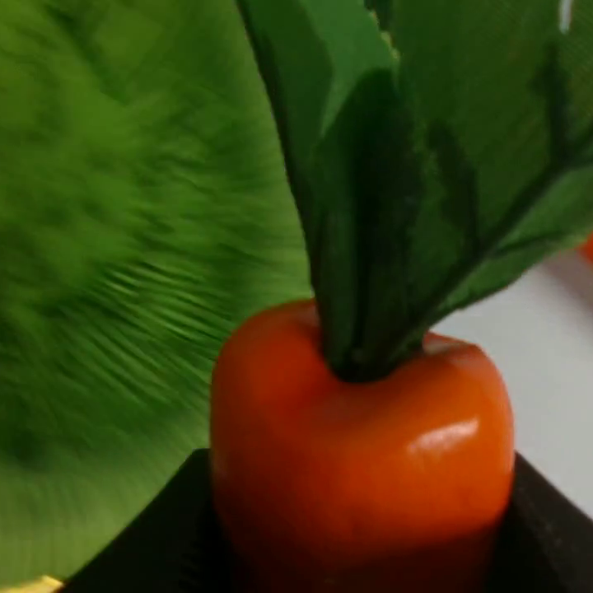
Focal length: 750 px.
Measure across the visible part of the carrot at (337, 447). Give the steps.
Actual size ≈ 3.6 cm
Edge pixels: (211, 447), (513, 447)
Size in the image = 513 − 211 = 302 px
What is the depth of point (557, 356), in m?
0.254
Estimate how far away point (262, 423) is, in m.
0.081
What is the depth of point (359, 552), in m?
0.079
